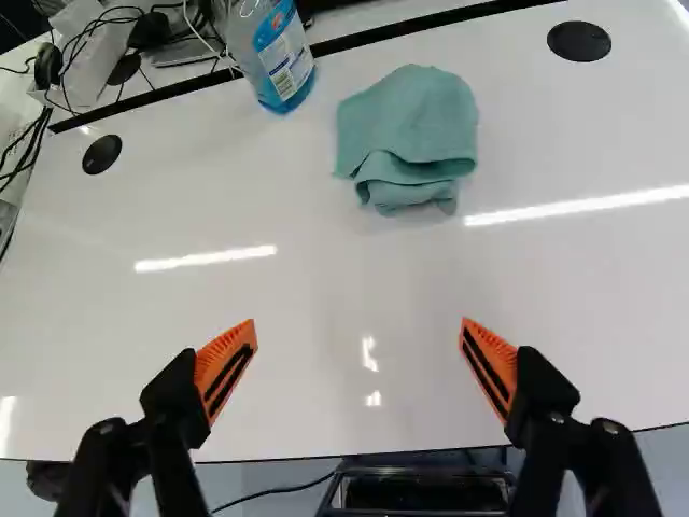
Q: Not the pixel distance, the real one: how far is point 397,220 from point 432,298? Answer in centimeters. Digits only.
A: 11.1
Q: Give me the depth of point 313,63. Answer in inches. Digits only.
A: 16.4
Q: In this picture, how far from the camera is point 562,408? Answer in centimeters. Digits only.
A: 10.3
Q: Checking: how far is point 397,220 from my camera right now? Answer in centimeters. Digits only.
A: 33.9
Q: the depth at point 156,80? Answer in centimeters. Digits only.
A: 50.2
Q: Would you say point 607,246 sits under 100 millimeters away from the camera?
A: Nope
